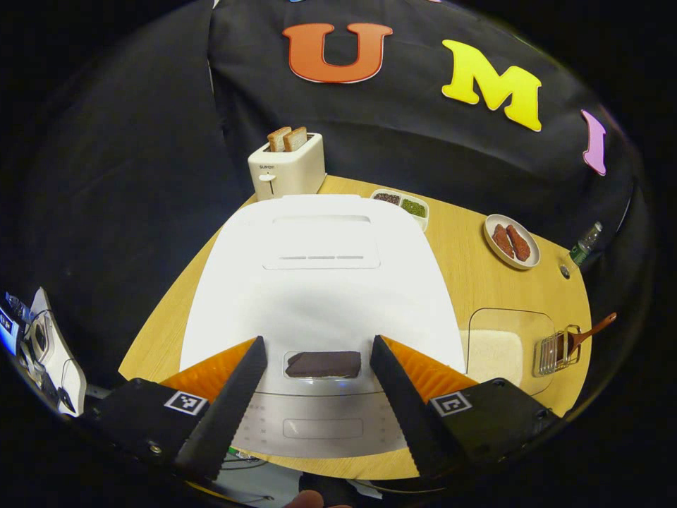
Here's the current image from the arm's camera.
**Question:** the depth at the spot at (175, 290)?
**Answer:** 351 millimeters

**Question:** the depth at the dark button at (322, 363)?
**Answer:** 142 millimeters

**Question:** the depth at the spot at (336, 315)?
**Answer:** 173 millimeters

